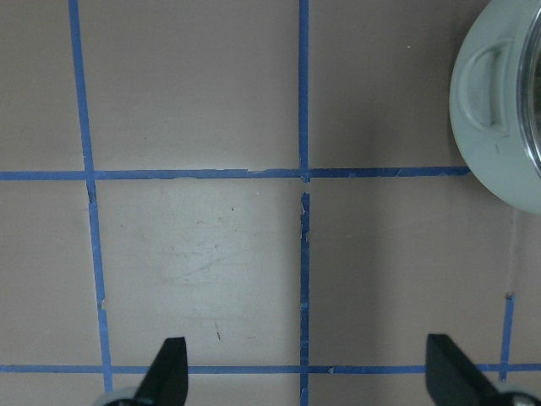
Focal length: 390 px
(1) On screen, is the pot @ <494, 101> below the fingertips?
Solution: No.
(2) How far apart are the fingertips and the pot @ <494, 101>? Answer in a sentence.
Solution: Distance is 259 mm.
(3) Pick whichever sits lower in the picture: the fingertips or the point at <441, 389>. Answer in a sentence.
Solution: The point at <441, 389> is lower in the picture.
